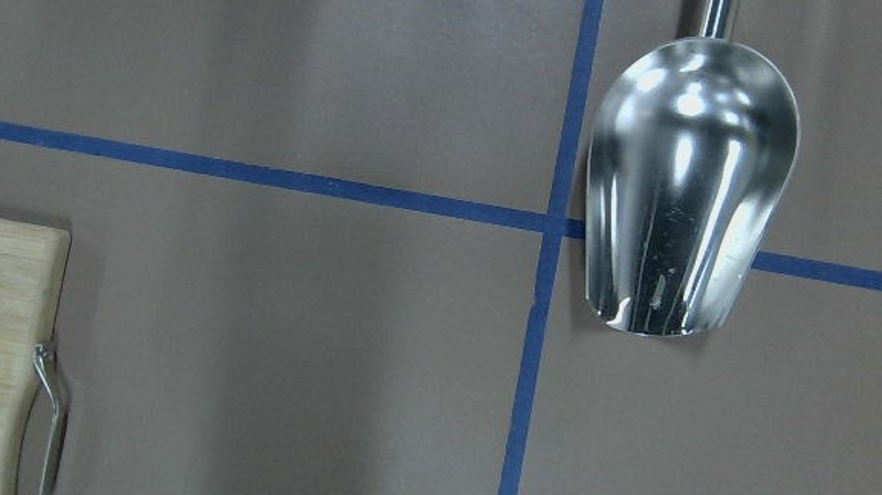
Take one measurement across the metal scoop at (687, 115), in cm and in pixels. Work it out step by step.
Physical span ≈ 9.3 cm
Endpoints: (613, 85), (795, 160)
Span in the image = √((795 − 613)² + (160 − 85)²) = 197 px
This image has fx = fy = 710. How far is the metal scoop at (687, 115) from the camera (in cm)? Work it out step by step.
Depth = focal length × physical span ÷ span in the image = 710 × 9.3 ÷ 197 = 33.5 cm
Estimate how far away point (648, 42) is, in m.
0.38
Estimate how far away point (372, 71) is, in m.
0.39
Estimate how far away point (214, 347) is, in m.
0.39
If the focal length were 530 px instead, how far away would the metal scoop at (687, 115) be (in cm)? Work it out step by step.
Depth = focal length × physical span ÷ span in the image = 530 × 9.3 ÷ 197 = 25.0 cm
